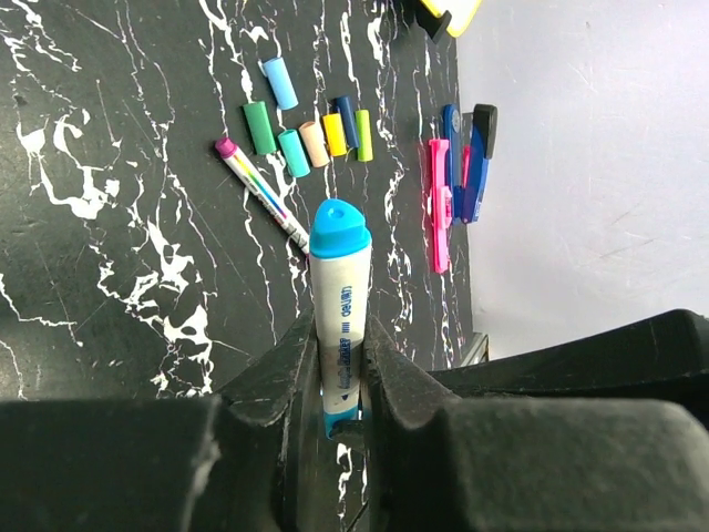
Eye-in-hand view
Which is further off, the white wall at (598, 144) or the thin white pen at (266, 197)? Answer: Farther: the white wall
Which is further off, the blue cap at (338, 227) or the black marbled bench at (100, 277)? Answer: Farther: the black marbled bench
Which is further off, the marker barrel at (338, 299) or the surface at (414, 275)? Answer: Farther: the surface at (414, 275)
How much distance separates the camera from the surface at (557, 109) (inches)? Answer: 22.5 inches or so.
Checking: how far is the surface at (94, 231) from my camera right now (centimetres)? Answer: Roughly 18.7 centimetres from the viewpoint.
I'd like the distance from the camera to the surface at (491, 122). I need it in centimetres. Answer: Roughly 52.1 centimetres.
